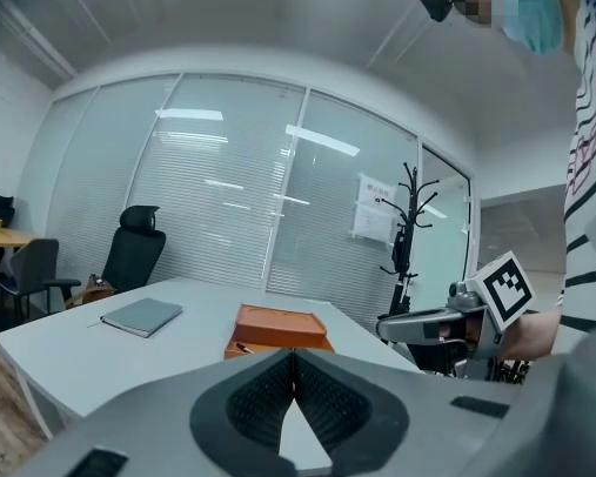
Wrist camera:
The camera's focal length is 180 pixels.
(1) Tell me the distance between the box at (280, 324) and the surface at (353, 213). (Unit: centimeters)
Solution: about 103.4 centimeters
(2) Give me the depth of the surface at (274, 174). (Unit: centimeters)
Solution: about 118.3 centimeters
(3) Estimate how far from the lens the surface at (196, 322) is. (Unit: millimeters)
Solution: about 459 millimeters
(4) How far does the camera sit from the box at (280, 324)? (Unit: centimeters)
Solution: about 43.6 centimeters
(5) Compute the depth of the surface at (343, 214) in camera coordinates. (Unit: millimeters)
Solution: about 1255 millimeters
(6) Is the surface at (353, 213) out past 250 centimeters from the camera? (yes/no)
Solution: no
